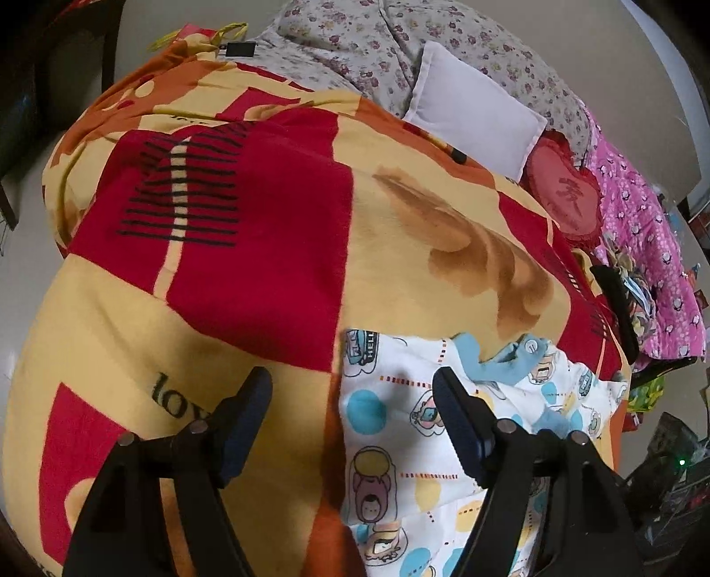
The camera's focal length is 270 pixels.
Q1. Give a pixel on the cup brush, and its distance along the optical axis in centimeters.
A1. no cup brush in this image

Q2. camera to pixel (x=246, y=470) distance pls
[centimeters]
A2. 11.9 cm

Q3. Distance of pixel (x=360, y=67) from the lens (centimeters)?
A3. 48.3 cm

Q4. Answer this for the image: pixel (x=565, y=315) closer to the camera than the red heart cushion?
A4. yes

